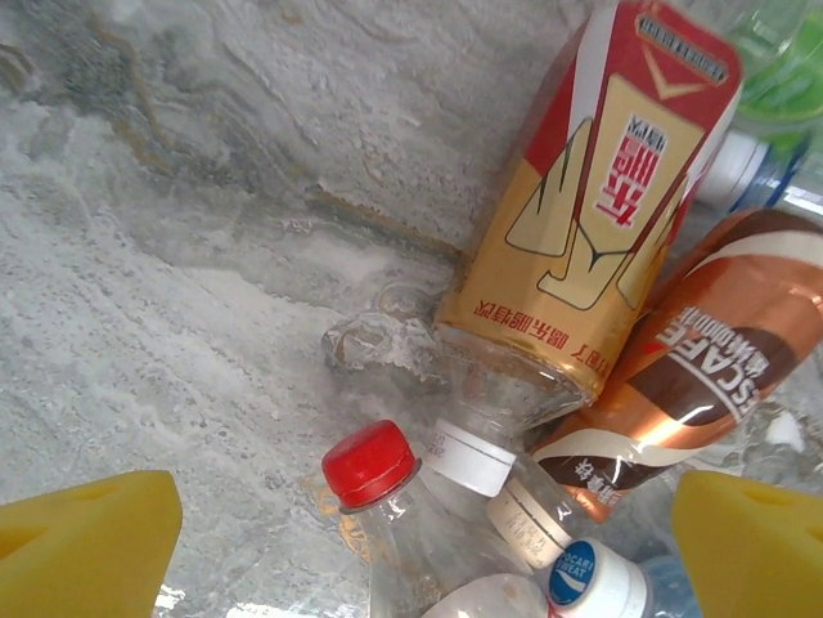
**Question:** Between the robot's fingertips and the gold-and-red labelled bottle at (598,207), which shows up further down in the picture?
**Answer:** the robot's fingertips

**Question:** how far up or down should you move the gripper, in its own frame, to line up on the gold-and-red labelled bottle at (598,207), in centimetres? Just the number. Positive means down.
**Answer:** -3.1

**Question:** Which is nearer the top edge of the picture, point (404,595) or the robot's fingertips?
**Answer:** the robot's fingertips

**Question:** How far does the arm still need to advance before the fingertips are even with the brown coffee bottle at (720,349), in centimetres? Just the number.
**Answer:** 8.4

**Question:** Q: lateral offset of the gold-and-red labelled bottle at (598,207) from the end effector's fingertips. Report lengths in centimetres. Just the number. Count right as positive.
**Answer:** +5.6

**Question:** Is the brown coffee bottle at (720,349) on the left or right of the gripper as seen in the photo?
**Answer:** right

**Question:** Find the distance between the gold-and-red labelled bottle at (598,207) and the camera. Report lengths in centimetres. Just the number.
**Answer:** 16.3

